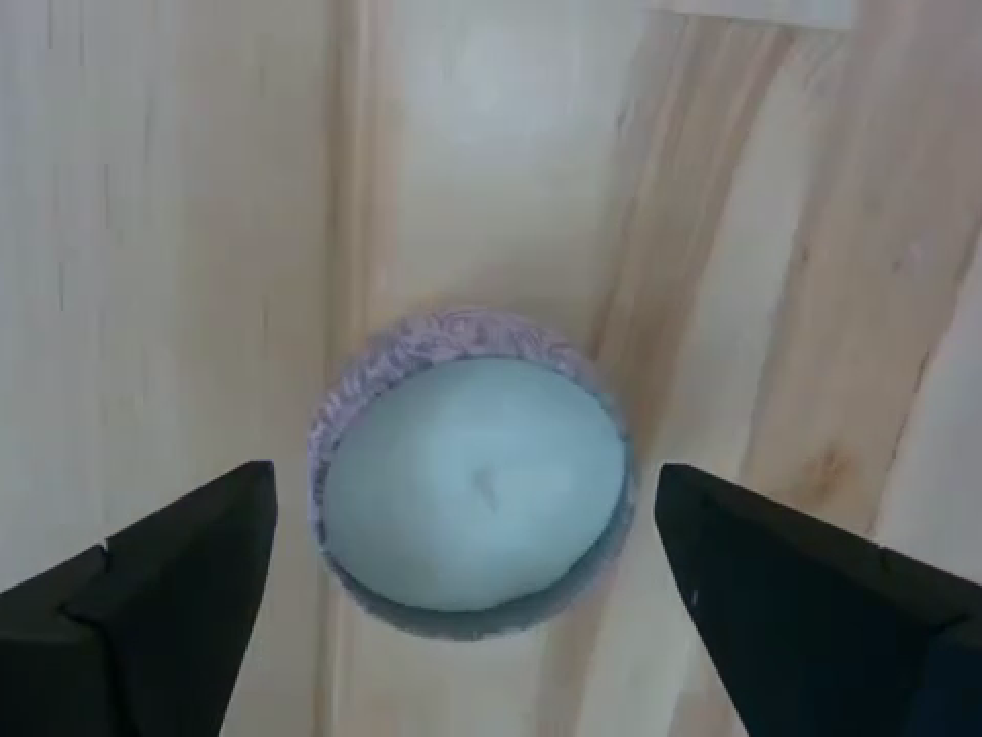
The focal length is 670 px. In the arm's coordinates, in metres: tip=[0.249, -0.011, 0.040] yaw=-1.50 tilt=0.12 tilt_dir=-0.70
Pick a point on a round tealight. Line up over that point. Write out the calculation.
Round tealight: at (471, 486)
Spot straight below the gripper: (472, 489)
Gap right in the image ≈ -0.002 m
Gap up in the image ≈ 0.003 m
Image right, in the arm's axes = (cos(yaw), sin(yaw)) = (cos(-1.50), sin(-1.50)) = (0.071, -0.997)
Image up, in the arm's axes = (-sin(yaw), cos(yaw)) = (0.997, 0.071)
Move = gap right × image right + gap up × image up = -0.002 × (0.071, -0.997) + 0.003 × (0.997, 0.071) = (0.003, 0.002) m
Target = tip + move = (0.249, -0.011) + (0.003, 0.002) = (0.252, -0.009) m
Length of the move = √(0.003² + 0.002²) = 0.004 m
Already lined up (within 0.02 m)? 0.004 < 0.02, so yes
